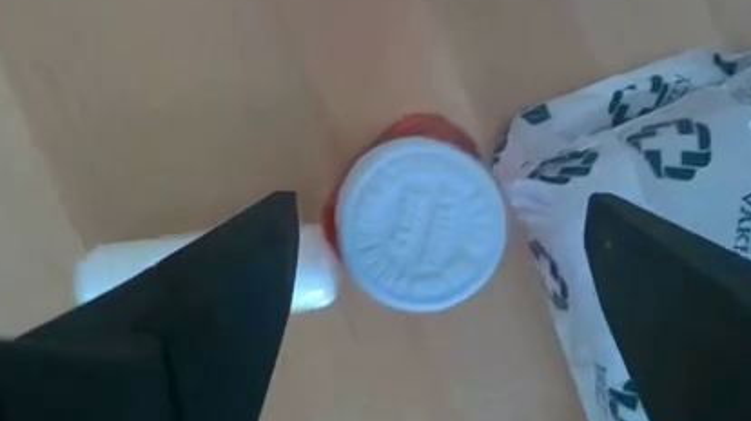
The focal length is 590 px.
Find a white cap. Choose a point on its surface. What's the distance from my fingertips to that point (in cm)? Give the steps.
Where the fingertips would meet: at (447, 227), depth ≈ 10.9 cm
White cap: at (421, 225), depth ≈ 10.4 cm
Forward = object depth - fingertip depth = 10.4 - 10.9 = -0.5 cm
Right of the fingertips ≈ -0.5 cm
Down from the fingertips ≈ -0.1 cm
Straight-line distance = sqrt(forward^2 + right^2 + down^2) = sqrt((-0.5)^2 + (-0.5)^2 + (-0.1)^2) = 0.7 cm
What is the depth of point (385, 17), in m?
0.200
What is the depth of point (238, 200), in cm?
19.6
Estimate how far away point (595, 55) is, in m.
0.207
